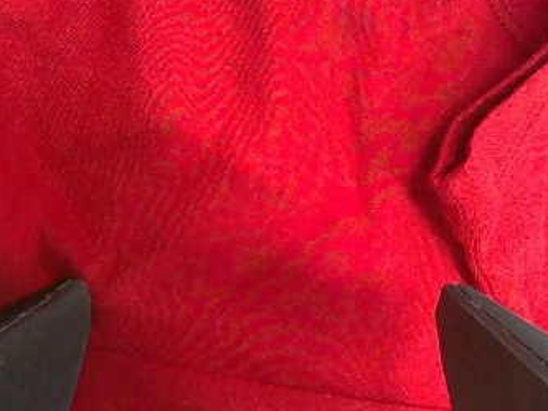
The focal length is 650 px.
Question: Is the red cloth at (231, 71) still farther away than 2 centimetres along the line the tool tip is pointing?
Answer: yes

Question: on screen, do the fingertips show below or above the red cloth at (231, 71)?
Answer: below

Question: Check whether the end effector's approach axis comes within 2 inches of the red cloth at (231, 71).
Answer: yes

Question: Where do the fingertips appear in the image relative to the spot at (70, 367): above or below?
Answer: above

